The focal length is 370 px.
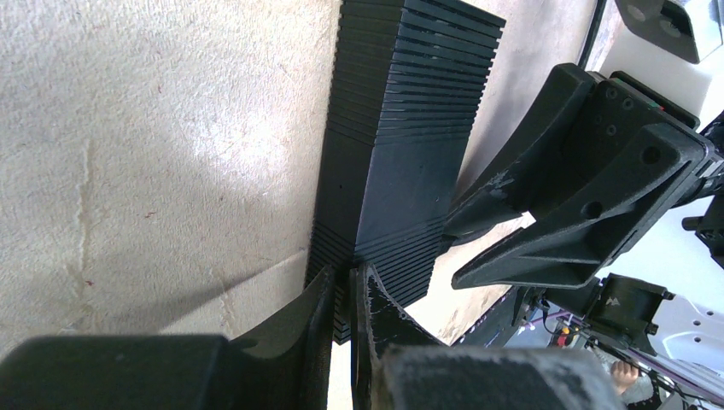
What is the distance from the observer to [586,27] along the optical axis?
288 mm

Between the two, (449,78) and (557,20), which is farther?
(557,20)

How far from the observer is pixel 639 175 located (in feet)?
0.518

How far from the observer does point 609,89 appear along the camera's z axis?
179 mm

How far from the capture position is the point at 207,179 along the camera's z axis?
0.114 m

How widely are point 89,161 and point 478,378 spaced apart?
3.99 inches

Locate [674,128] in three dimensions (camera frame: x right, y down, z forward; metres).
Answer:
(0.134, -0.035, 0.158)

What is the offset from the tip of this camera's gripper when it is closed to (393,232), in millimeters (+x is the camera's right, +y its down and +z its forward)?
(19, -14, 7)

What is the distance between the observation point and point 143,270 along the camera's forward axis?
0.111m

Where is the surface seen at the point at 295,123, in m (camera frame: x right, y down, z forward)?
(-0.025, -0.030, 0.129)

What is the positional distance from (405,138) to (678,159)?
112 mm

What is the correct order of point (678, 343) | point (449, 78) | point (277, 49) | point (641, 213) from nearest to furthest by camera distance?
point (277, 49), point (449, 78), point (641, 213), point (678, 343)

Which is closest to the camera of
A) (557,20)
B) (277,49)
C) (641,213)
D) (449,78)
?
(277,49)

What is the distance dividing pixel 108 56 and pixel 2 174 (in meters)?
0.034

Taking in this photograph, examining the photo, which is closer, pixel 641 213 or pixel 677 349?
pixel 641 213

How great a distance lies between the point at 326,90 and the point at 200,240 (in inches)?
2.68

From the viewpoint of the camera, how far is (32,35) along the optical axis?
75mm

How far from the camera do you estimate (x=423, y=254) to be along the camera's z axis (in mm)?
181

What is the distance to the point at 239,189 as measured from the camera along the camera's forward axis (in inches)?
4.86

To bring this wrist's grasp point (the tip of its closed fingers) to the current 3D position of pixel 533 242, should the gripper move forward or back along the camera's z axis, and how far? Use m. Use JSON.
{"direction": "forward", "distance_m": 0.043}

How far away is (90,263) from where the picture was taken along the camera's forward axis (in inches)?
3.92

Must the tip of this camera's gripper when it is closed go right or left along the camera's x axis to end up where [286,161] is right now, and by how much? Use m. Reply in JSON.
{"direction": "left", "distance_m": 0.022}

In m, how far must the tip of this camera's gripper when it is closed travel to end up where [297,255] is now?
0.024

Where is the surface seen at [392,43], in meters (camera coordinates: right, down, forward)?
(0.008, -0.052, 0.115)

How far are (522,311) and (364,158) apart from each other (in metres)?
0.467

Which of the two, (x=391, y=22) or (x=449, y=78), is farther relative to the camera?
(x=449, y=78)
